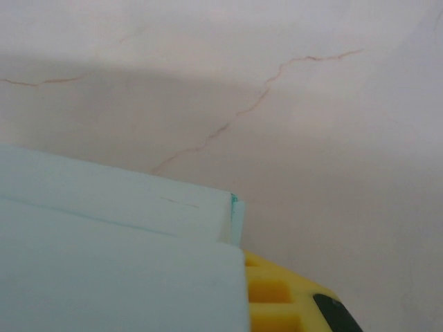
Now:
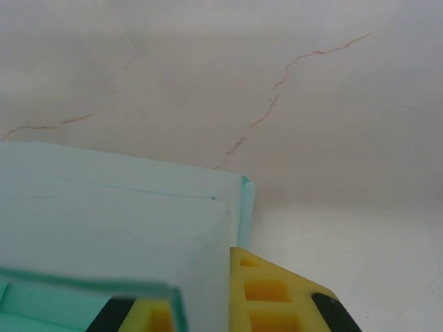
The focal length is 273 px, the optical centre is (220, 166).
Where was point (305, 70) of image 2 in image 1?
[298, 71]
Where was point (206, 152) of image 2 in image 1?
[188, 132]
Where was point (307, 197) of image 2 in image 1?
[285, 191]
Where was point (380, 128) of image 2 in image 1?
[365, 135]
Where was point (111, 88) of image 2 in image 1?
[103, 57]
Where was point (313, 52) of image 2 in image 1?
[308, 57]
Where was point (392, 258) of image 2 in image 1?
[365, 266]
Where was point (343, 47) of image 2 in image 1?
[337, 57]
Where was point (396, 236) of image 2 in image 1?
[371, 243]
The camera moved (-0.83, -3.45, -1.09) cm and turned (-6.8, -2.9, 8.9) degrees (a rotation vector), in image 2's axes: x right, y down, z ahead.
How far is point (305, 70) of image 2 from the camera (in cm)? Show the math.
In image 1: (298, 71)
Lens distortion: small
Without the rotation = (298, 71) rotated by (6.8, 2.9, -8.9) degrees = (298, 18)
Disparity in y = 18 - 70 = -52 px
Pixels from centre = 18 - 166 = -148 px
Depth = (focal length × move down - pixels from centre × move ahead) / disparity = (273 × (-3.45) - (-148) × (-1.09)) / (-52) = (-941.85 - 161.32) / (-52) = -1103.17 / (-52) = 21.2 cm
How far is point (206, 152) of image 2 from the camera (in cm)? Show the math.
In image 1: (188, 132)
Lens distortion: small
Without the rotation = (188, 132) rotated by (6.8, 2.9, -8.9) degrees = (194, 103)
Disparity in y = 103 - 152 = -49 px
Pixels from centre = 103 - 166 = -63 px
Depth = (focal length × move down - pixels from centre × move ahead) / disparity = (273 × (-3.45) - (-63) × (-1.09)) / (-49) = (-941.85 - 68.67) / (-49) = -1010.52 / (-49) = 20.6 cm
